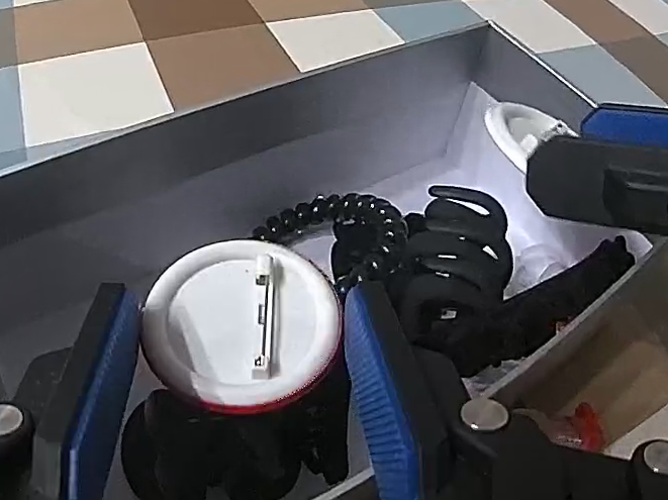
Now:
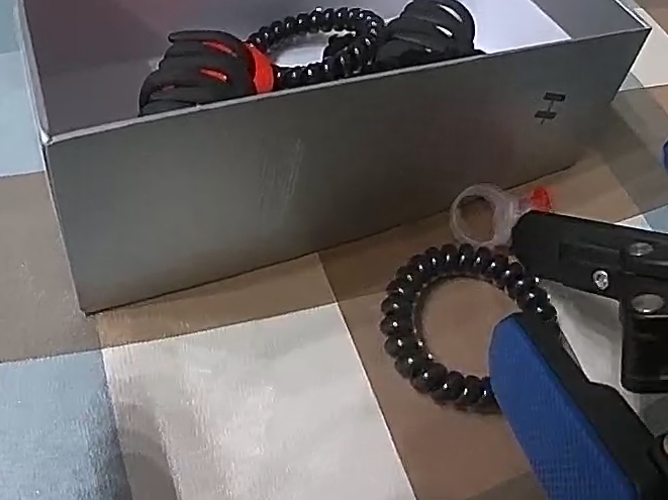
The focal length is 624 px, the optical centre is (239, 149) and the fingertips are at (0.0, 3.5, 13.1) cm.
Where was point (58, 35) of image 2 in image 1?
[12, 293]
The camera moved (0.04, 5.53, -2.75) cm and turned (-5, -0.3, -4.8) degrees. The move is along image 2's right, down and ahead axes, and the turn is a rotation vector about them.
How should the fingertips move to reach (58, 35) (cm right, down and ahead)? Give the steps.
In image 1: (12, 293)
Lens distortion: significant, but it mostly cancels in the depth
Without the rotation = (12, 293) rotated by (5, 0.3, 4.8) degrees = (10, 218)
Disparity in y = 218 - 35 = 183 px
Pixels from centre = 218 - 149 = 69 px
Depth = (focal length × move down - pixels from centre × move ahead) / disparity = (624 × 5.53 - 69 × (-2.75)) / 183 = (3450.72 - (-189.75)) / 183 = 3640.47 / 183 = 19.9 cm
Right of the camera ≈ -6.1 cm
Down from the camera ≈ -3.8 cm
From the fingertips = (right, down, depth) - fingertips = (-6.1, -3.8, 19.9) - (0.0, 3.5, 13.1) = (-6.1, -7.3, 6.8) cm
Is that point where the fingertips would close? no
